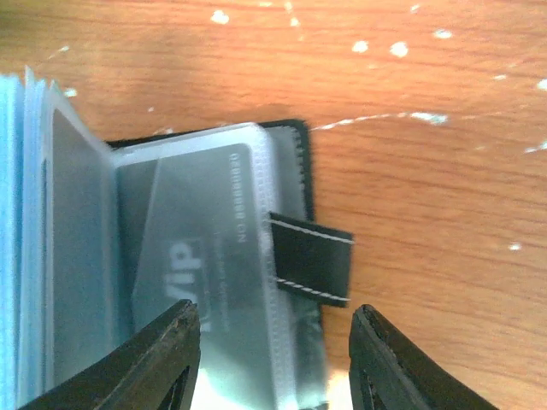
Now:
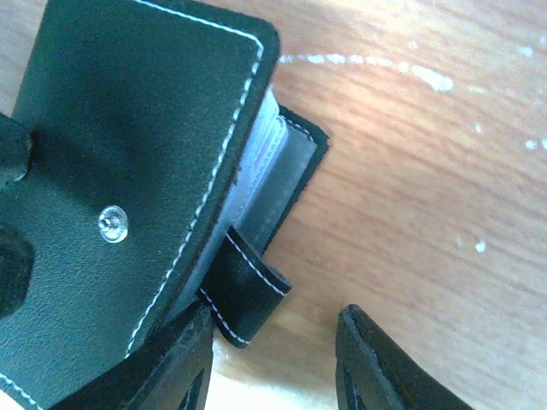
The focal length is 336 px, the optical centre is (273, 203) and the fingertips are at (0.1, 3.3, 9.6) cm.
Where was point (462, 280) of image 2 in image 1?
[509, 280]
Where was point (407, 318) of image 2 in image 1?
[468, 325]
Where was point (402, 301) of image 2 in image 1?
[460, 311]
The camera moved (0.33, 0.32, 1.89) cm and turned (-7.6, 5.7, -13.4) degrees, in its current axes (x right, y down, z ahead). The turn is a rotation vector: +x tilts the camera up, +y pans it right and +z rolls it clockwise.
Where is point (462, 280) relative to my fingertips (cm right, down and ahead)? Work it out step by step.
In image 1: (509, 280)
Lens distortion: small
Without the rotation = (509, 280) rotated by (7.6, -5.7, 13.4) degrees = (440, 276)
Shift in x = 440 - 462 = -22 px
Pixels from centre = 440 - 273 = 167 px
Depth = (focal length · move right - pixels from centre · move ahead) / shift = (336 · 0.33 - 167 · 1.89) / (-22) = (110.88 - 315.63) / (-22) = -204.75 / (-22) = 9.3 cm
Right of the camera = (x - centre x) · depth / focal length = (462 - 273) · 9.3 / 336 = 5.2 cm
Down from the camera = (y - centre y) · depth / focal length = (280 - 203) · 9.3 / 336 = 2.1 cm
Offset = (right, down, depth) - fingertips = (5.2, 2.1, 9.3) - (0.1, 3.3, 9.6) = (5.1, -1.2, -0.3) cm
If I closed now, would that point be between the fingertips? no
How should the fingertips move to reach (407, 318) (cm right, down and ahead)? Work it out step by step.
In image 1: (468, 325)
Lens distortion: small, but the point shifts too little to triangulate reliably
Depth by eye ≈ 9.5 cm
Right of the camera = (x - centre x) · depth / focal length = (407 - 273) · 9.5 / 336 = 3.8 cm
Down from the camera = (y - centre y) · depth / focal length = (318 - 203) · 9.5 / 336 = 3.3 cm
Offset = (right, down, depth) - fingertips = (3.8, 3.3, 9.5) - (0.1, 3.3, 9.6) = (3.7, 0.0, -0.1) cm
If I closed now, would that point be between the fingertips? maybe
